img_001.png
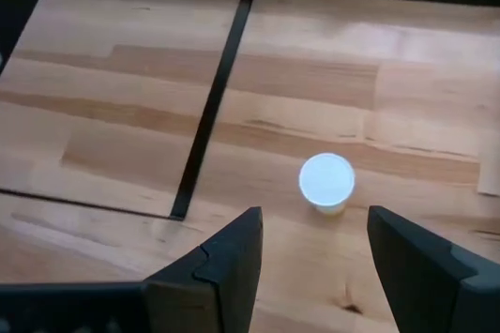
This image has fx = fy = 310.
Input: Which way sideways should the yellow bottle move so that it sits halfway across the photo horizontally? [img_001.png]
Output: Left.
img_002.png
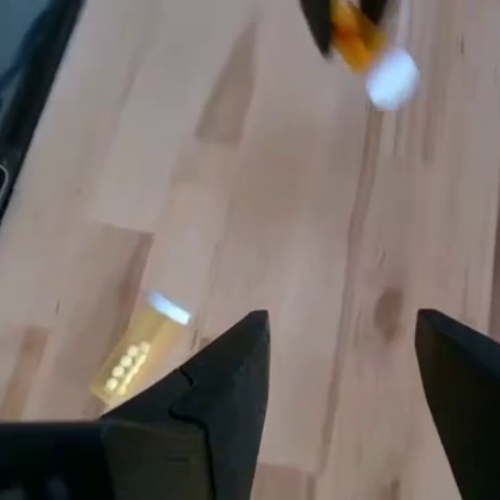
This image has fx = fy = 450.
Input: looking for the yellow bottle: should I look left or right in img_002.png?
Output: Left.
